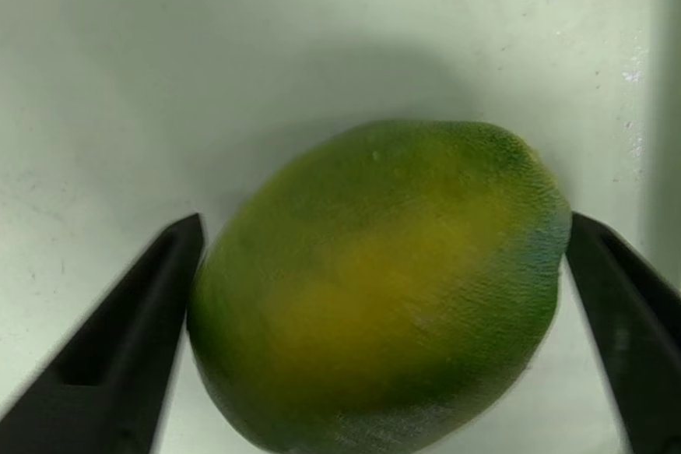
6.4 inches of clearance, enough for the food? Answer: yep
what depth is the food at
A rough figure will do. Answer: 3 inches
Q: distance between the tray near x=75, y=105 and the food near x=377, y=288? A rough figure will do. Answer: 4 inches
